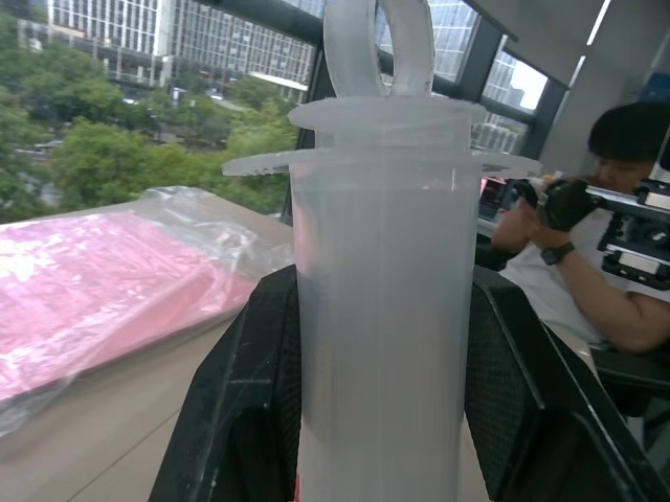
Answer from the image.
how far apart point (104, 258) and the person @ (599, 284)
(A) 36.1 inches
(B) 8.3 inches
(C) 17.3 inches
A
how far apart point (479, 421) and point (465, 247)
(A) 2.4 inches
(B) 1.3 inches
B
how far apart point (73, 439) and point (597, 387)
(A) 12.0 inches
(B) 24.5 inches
A
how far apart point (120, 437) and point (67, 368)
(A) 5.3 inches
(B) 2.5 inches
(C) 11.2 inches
B
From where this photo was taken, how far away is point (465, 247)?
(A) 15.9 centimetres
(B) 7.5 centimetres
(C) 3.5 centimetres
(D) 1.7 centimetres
B
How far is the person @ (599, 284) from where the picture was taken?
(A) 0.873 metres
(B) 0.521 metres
A
